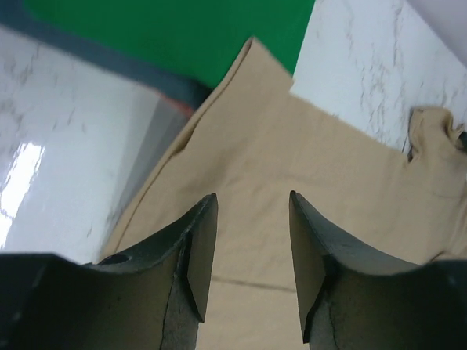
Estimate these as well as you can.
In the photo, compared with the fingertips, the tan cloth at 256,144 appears higher.
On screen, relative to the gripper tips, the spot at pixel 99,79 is higher.
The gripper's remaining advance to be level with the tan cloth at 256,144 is 0.16 meters.
